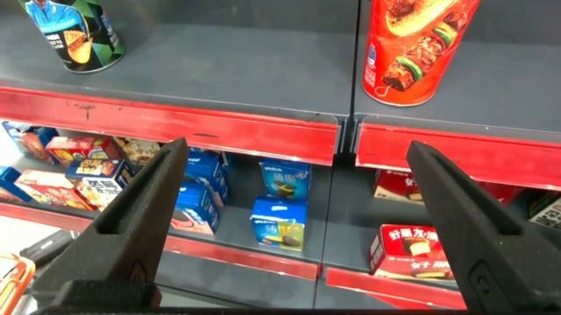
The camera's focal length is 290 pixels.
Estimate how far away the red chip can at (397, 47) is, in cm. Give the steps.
Physical size ~ 6.5 cm
Opposite edges: (367, 44), (452, 54)
Size in the image = sqrt((452 - 367)**2 + (54 - 44)**2) = 86 px
Distance from the camera = focal length * physical size / size in the image = 290 * 6.5 / 86 = 21.9 cm
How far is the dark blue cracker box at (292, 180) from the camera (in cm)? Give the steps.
Physical size ~ 9.8 cm
Opposite edges: (263, 176), (310, 183)
Size in the image = sqrt((310 - 263)**2 + (183 - 176)**2) = 48 px
Distance from the camera = focal length * physical size / size in the image = 290 * 9.8 / 48 = 59.2 cm
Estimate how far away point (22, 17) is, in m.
0.419
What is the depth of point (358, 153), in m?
0.262
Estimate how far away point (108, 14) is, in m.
0.411
